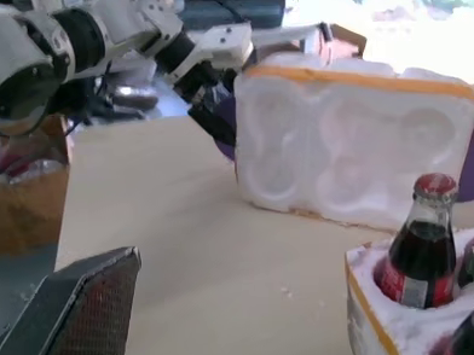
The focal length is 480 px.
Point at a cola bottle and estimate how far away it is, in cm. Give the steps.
Position in the image: (415, 274)
Edge pixels: (411, 306), (424, 174)
Span in the image = sqrt((424 - 411)^2 + (306 - 174)^2) = 133 px
Physical span ≈ 9.7 cm
Depth = focal length * physical span / span in the image = 480 * 9.7 / 133 = 35.0 cm
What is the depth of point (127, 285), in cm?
9.3
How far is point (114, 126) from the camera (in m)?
0.84
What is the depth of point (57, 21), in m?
0.41
